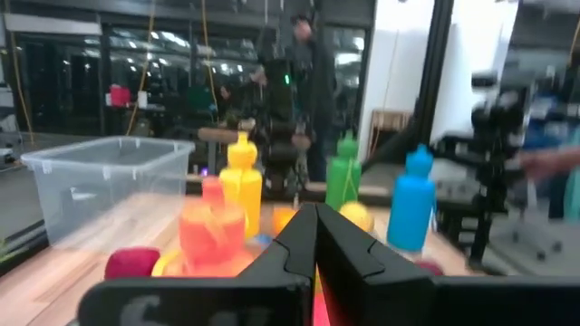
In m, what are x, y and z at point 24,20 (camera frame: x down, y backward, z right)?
(-2.065, -4.135, -3.787)

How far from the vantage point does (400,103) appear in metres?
5.067

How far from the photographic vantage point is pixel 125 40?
4.276m

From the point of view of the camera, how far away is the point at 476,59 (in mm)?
3968

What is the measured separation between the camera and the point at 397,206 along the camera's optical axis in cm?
56.0

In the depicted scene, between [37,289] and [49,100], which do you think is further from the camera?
[49,100]

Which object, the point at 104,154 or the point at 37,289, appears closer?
the point at 37,289

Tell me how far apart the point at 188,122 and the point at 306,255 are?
180.04 inches

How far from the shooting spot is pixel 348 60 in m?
4.943

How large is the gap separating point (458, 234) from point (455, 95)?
410.1 cm

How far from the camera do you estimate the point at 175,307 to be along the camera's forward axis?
3.5 centimetres

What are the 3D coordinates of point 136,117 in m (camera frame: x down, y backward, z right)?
(-0.706, -4.240, -2.258)

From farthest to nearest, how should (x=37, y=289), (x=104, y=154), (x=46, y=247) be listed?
(x=104, y=154) > (x=46, y=247) > (x=37, y=289)

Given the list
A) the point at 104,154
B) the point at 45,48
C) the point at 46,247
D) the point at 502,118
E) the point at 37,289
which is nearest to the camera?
the point at 37,289

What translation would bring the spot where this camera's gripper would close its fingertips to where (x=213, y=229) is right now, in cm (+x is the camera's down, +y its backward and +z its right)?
(2.5, -9.4, -6.4)

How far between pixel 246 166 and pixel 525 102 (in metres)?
0.751

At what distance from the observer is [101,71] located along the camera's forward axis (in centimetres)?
428.0

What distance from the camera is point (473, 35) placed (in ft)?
12.948

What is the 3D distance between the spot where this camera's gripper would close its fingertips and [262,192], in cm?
66.2

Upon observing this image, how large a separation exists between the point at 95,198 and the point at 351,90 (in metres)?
4.956

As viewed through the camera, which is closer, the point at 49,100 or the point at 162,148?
the point at 162,148

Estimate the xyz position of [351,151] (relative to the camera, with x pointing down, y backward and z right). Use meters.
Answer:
(-0.031, -0.646, 0.130)

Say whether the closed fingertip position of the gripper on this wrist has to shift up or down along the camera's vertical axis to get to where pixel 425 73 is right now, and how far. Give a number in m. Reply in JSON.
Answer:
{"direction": "up", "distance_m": 0.252}

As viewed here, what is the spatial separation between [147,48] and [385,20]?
3773 millimetres

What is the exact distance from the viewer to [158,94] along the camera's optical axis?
4.298 meters

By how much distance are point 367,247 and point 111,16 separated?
5.369m

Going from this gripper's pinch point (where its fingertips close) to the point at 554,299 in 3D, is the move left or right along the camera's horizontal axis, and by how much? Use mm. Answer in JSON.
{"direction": "right", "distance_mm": 22}
